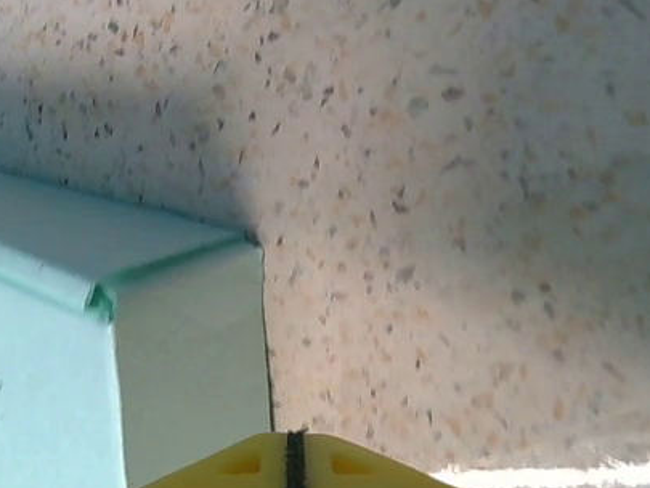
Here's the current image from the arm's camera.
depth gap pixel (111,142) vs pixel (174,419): 0.03 m
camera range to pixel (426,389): 0.12 m
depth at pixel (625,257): 0.10 m
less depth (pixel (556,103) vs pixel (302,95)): pixel (556,103)
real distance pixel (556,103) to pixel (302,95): 0.05 m
